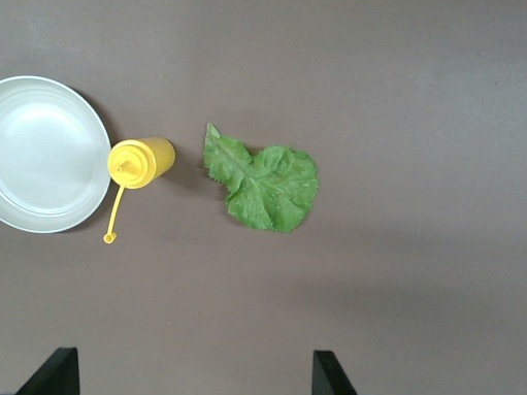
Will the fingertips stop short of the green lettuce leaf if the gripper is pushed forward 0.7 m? no
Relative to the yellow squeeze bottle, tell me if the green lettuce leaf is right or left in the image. right
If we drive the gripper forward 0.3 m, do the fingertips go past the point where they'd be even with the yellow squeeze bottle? yes
